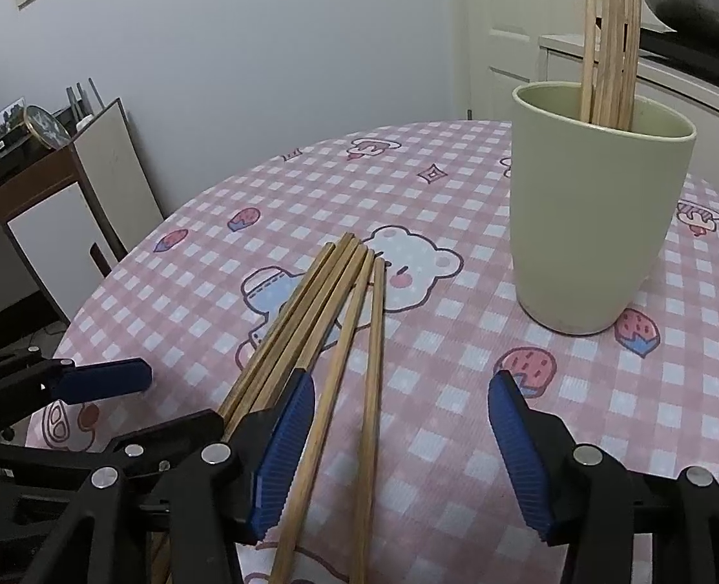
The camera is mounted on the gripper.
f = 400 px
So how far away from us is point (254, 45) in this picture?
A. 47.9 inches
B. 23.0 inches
A.

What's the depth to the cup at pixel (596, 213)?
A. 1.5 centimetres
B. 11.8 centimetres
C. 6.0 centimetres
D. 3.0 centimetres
B.

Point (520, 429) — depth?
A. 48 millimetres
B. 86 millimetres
B.

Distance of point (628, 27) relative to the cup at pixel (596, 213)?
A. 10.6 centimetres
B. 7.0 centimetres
A.

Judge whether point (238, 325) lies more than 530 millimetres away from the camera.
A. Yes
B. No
B.

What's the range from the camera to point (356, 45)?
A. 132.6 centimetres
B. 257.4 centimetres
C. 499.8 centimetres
A.

